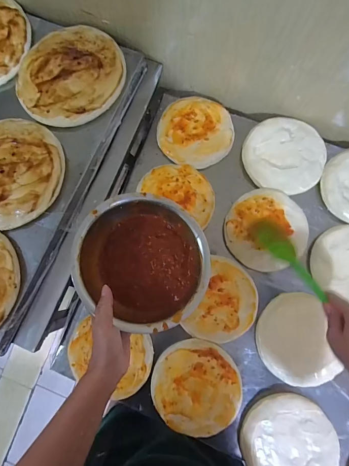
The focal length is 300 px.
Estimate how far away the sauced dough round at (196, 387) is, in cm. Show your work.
Edge pixels: (194, 338), (195, 437)
True size ≈ 17.0 cm
Apparent size = √((195 - 194)² + (437 - 338)²) = 99 px
Distance from the camera = focal length × true size / apparent size = 300 × 17.0 / 99 = 51.5 cm
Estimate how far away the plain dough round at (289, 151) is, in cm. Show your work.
Edge pixels: (241, 156), (327, 156)
True size ≈ 16.6 cm
Apparent size = 327 - 241 = 86 px
Distance from the camera = focal length × true size / apparent size = 300 × 16.6 / 86 = 57.9 cm
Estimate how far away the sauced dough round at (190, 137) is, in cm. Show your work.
Edge pixels: (156, 133), (234, 133)
True size ≈ 15.6 cm
Apparent size = 234 - 156 = 78 px
Distance from the camera = focal length × true size / apparent size = 300 × 15.6 / 78 = 60.0 cm
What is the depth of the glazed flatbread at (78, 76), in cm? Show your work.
Edge pixels: (16, 77), (126, 77)
True size ≈ 20.1 cm
Apparent size = 126 - 16 = 110 px
Distance from the camera = focal length × true size / apparent size = 300 × 20.1 / 110 = 54.8 cm
